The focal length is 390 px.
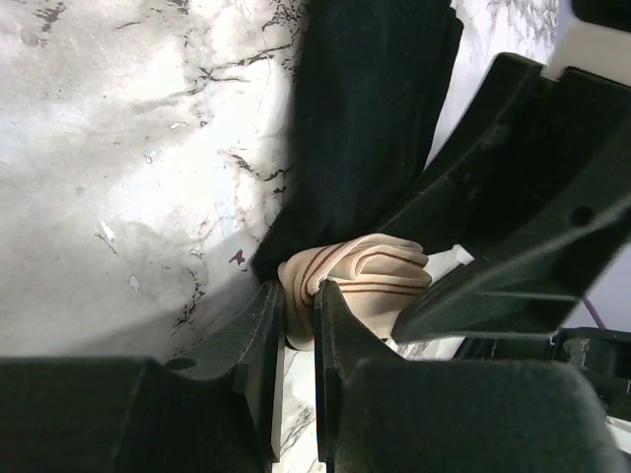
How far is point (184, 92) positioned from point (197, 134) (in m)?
0.013

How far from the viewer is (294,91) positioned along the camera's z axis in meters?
0.148

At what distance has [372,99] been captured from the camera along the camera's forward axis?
0.552ft

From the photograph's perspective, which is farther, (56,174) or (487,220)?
(487,220)

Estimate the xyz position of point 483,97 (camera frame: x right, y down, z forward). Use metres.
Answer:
(0.076, -0.067, 0.178)

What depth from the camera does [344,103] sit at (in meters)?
0.150

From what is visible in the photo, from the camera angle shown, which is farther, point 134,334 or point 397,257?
point 397,257

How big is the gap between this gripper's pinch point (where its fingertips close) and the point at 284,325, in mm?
15

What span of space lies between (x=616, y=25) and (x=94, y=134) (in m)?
0.197

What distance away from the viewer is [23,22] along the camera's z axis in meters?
0.082

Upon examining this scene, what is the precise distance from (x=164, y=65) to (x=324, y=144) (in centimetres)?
6.3

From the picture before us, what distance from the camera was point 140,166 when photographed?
106mm

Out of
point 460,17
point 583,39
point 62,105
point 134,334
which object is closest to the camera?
point 62,105

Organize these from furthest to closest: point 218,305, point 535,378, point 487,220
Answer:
point 487,220 → point 218,305 → point 535,378

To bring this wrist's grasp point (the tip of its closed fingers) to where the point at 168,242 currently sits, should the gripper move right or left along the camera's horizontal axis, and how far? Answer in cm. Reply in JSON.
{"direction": "left", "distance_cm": 3.9}

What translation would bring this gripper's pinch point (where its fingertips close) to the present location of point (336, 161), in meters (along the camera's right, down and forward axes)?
(0.014, -0.050, 0.002)

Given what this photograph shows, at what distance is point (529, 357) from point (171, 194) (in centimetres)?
44.3

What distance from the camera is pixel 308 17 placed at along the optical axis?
0.484ft

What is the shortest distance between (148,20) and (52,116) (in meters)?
0.036

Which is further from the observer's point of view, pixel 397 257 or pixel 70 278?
pixel 397 257

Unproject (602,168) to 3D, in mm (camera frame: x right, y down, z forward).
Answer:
(101, -26, 136)

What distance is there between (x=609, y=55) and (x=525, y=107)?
0.110ft

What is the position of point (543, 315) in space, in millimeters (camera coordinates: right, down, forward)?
(103, 34, 175)

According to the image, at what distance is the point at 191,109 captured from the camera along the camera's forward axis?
116mm

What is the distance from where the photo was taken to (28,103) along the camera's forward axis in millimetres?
84

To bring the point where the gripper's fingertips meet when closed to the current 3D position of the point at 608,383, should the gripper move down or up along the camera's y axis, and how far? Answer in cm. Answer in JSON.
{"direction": "down", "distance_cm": 11.4}

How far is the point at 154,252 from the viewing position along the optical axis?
114mm
